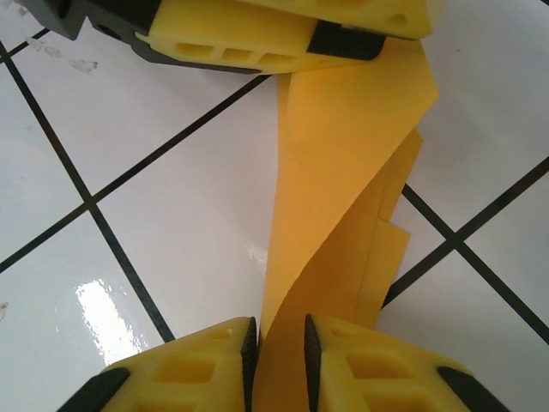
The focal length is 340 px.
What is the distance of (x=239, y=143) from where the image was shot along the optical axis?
0.139 meters

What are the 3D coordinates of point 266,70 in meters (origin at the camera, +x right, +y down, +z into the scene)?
(-0.002, -0.042, 0.103)

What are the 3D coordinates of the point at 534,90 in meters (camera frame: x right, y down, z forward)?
(0.100, -0.046, 0.129)

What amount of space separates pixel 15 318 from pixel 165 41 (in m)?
0.121

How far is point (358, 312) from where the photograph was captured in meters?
0.109

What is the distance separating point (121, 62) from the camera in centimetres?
15.9

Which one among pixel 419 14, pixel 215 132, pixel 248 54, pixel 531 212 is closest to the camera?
pixel 419 14

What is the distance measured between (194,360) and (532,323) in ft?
0.346

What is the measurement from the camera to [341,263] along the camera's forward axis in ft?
0.364

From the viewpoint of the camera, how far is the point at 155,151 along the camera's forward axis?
5.62 inches

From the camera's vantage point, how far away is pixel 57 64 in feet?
0.538

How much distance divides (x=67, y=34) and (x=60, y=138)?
7.9cm

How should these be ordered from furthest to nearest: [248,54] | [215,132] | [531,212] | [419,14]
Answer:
[215,132] > [531,212] > [248,54] > [419,14]

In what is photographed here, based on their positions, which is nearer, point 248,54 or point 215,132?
point 248,54

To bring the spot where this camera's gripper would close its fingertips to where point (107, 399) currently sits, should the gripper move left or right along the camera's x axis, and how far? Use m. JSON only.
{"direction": "left", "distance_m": 0.030}

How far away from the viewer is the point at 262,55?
0.091 metres

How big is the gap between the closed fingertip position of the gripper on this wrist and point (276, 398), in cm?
2.2

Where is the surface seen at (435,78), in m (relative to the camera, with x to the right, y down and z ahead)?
(0.065, -0.053, 0.135)

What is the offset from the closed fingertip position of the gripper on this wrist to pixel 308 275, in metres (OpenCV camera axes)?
(0.009, -0.013, 0.016)

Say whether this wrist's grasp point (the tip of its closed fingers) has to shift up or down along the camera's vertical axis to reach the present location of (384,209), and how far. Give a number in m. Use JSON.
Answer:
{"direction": "up", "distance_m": 0.034}

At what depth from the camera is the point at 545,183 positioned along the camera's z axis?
118 mm

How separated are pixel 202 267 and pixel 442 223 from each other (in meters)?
0.088

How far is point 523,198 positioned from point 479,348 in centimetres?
5.4

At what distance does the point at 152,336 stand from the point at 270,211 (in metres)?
0.062

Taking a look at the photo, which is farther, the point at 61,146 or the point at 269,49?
the point at 61,146

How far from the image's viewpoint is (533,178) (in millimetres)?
119

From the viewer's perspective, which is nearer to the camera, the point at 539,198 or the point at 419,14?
the point at 419,14
